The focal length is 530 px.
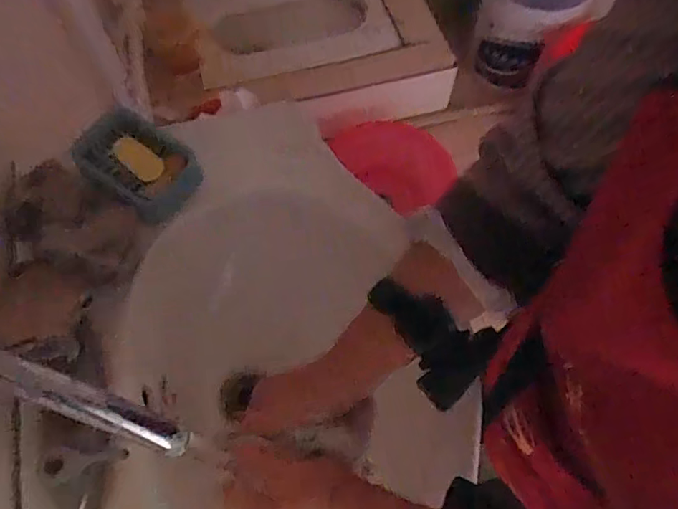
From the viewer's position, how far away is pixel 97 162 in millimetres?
567

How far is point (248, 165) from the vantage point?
59.2 centimetres

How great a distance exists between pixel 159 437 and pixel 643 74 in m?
0.301

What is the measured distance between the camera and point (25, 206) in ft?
1.732

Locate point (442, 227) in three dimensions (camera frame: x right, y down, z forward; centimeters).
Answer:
(7.1, -1.8, 36.6)

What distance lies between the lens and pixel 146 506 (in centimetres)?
44.6

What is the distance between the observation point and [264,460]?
0.365 m

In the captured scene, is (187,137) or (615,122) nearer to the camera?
(615,122)

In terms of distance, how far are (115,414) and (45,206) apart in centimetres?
34.9

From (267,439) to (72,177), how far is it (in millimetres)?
359

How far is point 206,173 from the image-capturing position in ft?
1.894

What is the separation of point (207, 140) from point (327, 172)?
0.451 ft

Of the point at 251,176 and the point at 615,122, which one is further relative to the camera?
the point at 251,176

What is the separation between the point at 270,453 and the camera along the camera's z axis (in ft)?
1.209

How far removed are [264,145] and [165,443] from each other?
395 millimetres

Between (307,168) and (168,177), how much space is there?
152 millimetres

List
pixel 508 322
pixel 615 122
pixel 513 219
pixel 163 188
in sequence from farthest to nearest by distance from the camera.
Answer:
pixel 163 188 > pixel 508 322 > pixel 513 219 > pixel 615 122

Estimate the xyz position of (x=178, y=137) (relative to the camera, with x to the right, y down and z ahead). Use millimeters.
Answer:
(-178, -130, 588)

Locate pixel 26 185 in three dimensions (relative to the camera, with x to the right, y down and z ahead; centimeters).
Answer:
(-31.8, -7.0, 54.0)

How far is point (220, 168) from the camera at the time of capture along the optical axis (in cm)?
58.2

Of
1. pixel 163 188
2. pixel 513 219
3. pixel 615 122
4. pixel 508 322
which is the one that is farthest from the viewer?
pixel 163 188

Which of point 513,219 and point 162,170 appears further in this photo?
point 162,170

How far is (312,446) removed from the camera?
0.369m
